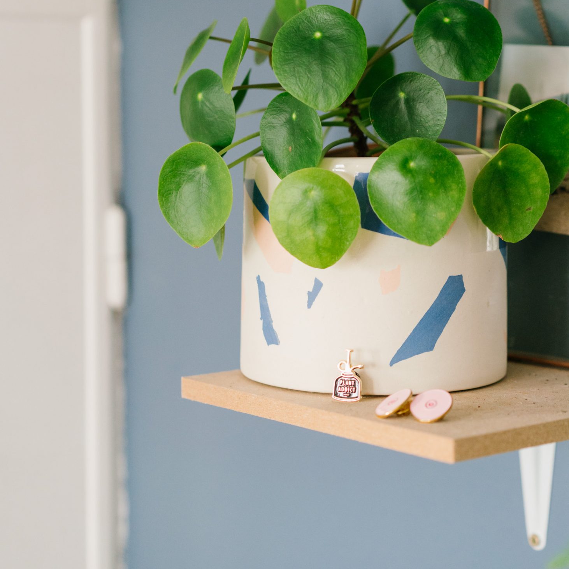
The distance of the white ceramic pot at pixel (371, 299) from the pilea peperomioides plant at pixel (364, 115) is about 13.1 centimetres.
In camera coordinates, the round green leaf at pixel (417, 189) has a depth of 87.6 centimetres.
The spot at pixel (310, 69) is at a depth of 89.3 centimetres.
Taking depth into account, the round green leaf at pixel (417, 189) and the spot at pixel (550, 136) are 10.9 centimetres apart.
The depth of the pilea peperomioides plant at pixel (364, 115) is 98.9 centimetres.
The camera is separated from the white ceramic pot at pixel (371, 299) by 91.3 centimetres.
